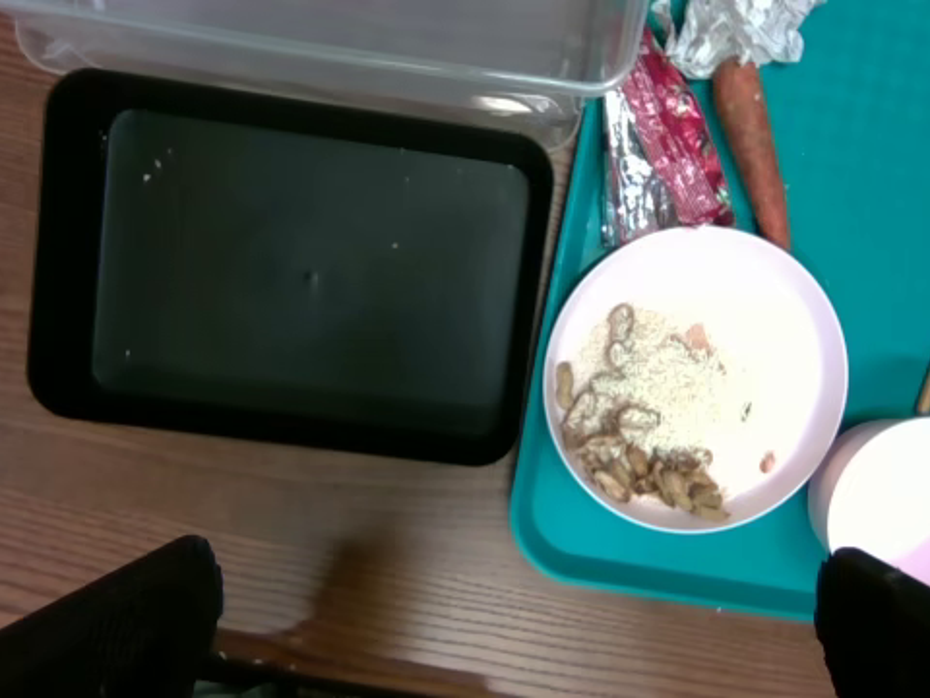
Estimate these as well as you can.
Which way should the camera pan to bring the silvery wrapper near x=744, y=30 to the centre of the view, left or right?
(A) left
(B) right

(B) right

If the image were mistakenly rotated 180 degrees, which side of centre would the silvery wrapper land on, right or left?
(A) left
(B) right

(A) left

